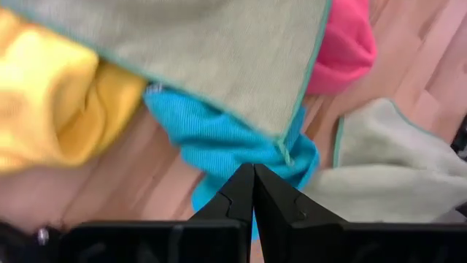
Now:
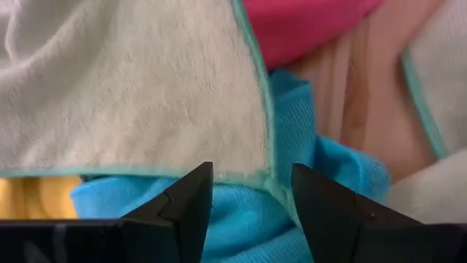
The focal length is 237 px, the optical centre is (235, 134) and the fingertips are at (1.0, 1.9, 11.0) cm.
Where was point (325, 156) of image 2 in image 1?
[300, 145]
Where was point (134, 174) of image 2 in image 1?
[209, 103]
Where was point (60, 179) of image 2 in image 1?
[125, 75]
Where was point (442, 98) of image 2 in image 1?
[346, 144]
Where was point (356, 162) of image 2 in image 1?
[315, 152]
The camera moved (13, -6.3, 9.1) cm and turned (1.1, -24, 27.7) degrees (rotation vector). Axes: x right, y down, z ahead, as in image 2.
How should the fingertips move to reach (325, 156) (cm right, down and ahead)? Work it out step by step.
Same point in image 1: (300, 145)
Lens distortion: small
With the camera's turn undone = (300, 145) rotated by (-1.1, 24, -27.7) degrees = (423, 86)
Shift in x = 423 - 325 = 98 px
Pixels from centre = 423 - 235 = 188 px
Depth = (focal length · move right - pixels from centre · move ahead) / shift = (237 · 13 - 188 · 9.1) / 98 = (3081 - 1710.8) / 98 = 1370.2 / 98 = 14.0 cm
Right of the camera = (x - centre x) · depth / focal length = (325 - 235) · 14.0 / 237 = 5.3 cm
Down from the camera = (y - centre y) · depth / focal length = (156 - 134) · 14.0 / 237 = 1.3 cm
From the fingertips = (right, down, depth) - fingertips = (5.3, 1.3, 14.0) - (1.0, 1.9, 11.0) = (4.3, -0.6, 3.0) cm
Between the fingers? no
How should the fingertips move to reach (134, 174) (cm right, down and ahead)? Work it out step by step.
Same point in image 1: (209, 103)
Lens distortion: small
With the camera's turn undone = (209, 103) rotated by (-1.1, 24, -27.7) degrees = (296, 98)
Shift in x = 296 - 134 = 162 px
Pixels from centre = 296 - 235 = 61 px
Depth = (focal length · move right - pixels from centre · move ahead) / shift = (237 · 13 - 61 · 9.1) / 162 = (3081 - 555.1) / 162 = 2525.9 / 162 = 15.6 cm
Right of the camera = (x - centre x) · depth / focal length = (134 - 235) · 15.6 / 237 = -6.6 cm
Down from the camera = (y - centre y) · depth / focal length = (174 - 134) · 15.6 / 237 = 2.6 cm
From the fingertips = (right, down, depth) - fingertips = (-6.6, 2.6, 15.6) - (1.0, 1.9, 11.0) = (-7.6, 0.7, 4.6) cm
Between the fingers? no
